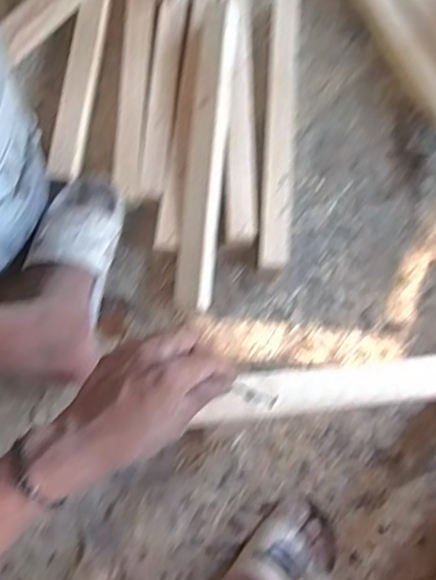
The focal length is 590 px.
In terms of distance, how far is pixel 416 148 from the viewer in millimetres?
841

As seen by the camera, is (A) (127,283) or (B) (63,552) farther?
(A) (127,283)

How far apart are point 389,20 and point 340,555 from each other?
0.76 m

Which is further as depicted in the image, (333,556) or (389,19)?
(389,19)

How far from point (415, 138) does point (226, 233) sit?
1.008 feet

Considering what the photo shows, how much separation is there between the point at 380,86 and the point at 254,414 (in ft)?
2.00

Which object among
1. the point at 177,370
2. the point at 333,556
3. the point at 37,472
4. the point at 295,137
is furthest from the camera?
the point at 295,137

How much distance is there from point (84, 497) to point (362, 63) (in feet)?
2.39

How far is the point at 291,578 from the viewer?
62.2 centimetres

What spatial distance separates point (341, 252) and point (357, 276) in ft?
0.13

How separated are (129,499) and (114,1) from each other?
2.348 ft

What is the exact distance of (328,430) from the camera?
2.390 feet

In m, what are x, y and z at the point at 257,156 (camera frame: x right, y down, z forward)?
(0.055, -0.182, 0.824)

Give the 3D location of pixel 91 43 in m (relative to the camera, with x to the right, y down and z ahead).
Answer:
(-0.184, -0.356, 0.881)

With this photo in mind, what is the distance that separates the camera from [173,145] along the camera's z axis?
81.1 cm

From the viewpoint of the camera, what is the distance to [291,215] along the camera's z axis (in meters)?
0.79

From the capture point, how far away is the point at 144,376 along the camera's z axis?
1.330 ft

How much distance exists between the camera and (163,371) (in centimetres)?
40.5

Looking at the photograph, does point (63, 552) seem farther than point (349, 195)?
No

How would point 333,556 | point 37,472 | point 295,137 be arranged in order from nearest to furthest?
point 37,472 → point 333,556 → point 295,137

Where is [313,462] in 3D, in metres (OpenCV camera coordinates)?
(0.119, 0.216, 0.717)

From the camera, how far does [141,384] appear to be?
1.320 ft

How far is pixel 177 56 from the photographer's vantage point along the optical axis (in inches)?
34.13
